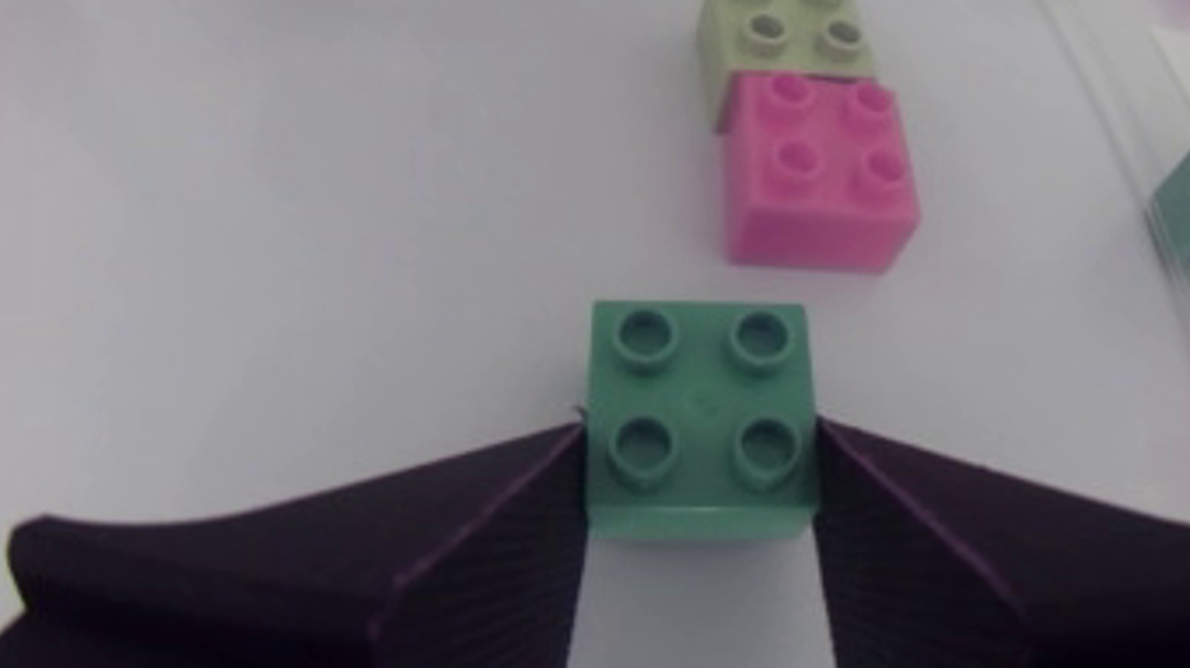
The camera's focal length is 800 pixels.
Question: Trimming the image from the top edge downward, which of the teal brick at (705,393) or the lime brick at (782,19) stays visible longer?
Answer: the teal brick

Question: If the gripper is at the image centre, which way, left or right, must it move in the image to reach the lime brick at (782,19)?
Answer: right

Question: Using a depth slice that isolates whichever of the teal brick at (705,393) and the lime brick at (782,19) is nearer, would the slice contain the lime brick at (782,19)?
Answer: no

